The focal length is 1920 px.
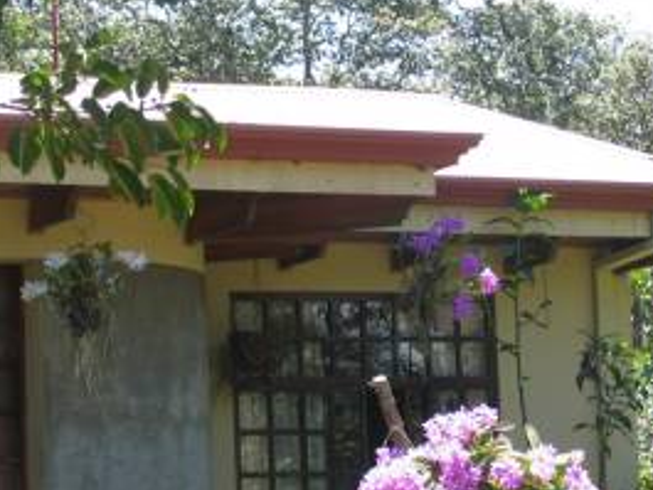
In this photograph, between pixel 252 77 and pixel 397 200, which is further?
pixel 252 77

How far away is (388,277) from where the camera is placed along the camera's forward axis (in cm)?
1374

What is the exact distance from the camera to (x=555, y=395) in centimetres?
1404

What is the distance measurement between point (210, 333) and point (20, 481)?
1.75m

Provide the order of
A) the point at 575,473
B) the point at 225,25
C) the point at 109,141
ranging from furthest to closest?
the point at 225,25, the point at 575,473, the point at 109,141

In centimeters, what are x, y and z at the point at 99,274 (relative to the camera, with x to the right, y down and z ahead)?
(-133, 17, 1126)

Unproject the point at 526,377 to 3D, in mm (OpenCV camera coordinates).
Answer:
(1455, 970, 13936)

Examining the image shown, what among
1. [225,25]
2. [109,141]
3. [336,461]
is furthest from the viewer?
[225,25]

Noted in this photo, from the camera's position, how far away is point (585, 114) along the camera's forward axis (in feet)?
120

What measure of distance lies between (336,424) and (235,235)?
6.54 feet

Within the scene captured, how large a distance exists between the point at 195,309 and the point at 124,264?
33.7 inches

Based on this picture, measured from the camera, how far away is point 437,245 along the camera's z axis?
42.2ft

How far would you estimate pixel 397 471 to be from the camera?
33.2ft

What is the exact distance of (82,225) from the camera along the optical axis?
11.8 meters

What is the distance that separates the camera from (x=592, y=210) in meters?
13.5

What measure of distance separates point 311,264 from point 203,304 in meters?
1.55

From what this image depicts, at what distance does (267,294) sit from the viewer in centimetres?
1340

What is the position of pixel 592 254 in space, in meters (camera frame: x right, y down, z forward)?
(2.00, 0.07, 14.35)

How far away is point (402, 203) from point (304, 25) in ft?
83.5

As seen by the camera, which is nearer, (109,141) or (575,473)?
(109,141)

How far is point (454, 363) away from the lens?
13.9 m

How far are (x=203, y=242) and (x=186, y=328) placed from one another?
2.09ft

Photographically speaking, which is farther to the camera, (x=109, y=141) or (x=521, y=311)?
(x=521, y=311)
